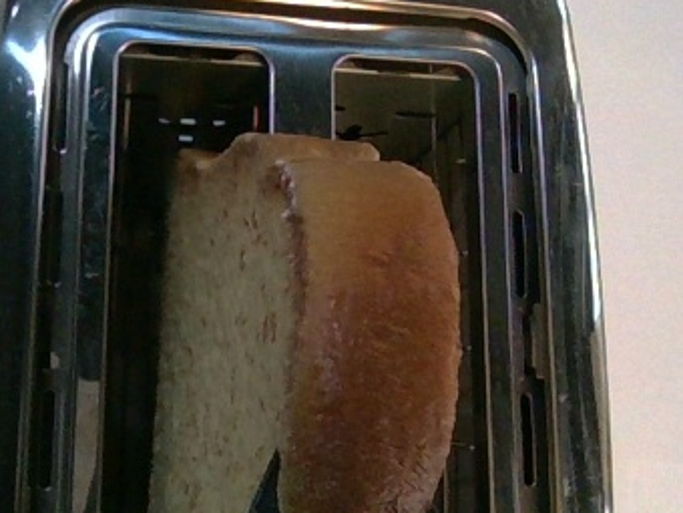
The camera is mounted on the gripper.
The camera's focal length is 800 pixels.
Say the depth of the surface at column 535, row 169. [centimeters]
~21.8 cm.

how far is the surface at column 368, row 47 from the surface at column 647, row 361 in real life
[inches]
~11.4 in.

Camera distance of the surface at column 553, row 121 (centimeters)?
~22.2 cm.

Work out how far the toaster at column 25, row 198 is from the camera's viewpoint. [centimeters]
~18.1 cm.

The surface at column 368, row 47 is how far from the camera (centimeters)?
~21.2 cm.

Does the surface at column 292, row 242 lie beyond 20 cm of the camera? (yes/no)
No.

